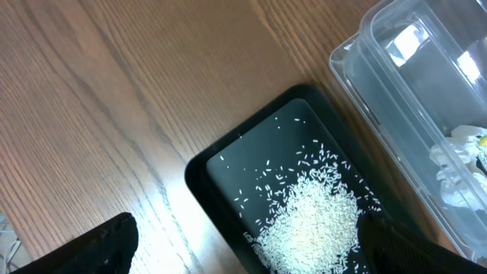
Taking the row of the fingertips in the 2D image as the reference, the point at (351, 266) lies below it.
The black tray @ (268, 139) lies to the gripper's right.
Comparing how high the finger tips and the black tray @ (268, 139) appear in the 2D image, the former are lower.
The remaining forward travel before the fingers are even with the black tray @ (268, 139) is 217mm.
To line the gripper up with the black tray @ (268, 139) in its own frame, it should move 30mm right and 72mm down.
